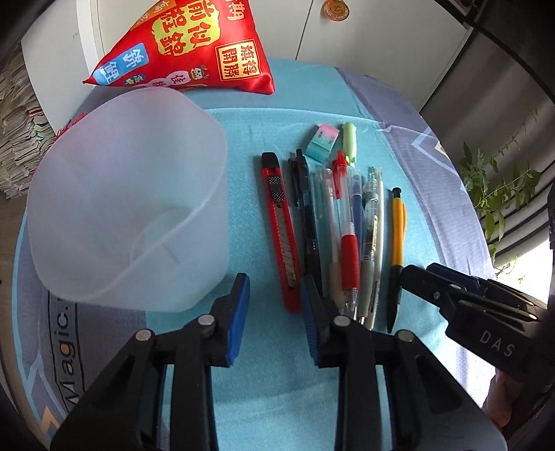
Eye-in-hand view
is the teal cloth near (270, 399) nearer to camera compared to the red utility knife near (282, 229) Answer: Yes.
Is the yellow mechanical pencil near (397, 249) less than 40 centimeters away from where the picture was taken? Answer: Yes.
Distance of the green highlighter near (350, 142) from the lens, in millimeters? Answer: 189 millimeters.
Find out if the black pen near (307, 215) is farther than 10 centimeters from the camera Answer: Yes.
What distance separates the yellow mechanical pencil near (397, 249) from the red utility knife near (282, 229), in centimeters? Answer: 9.4 centimeters.
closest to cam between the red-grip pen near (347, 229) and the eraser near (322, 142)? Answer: The red-grip pen.
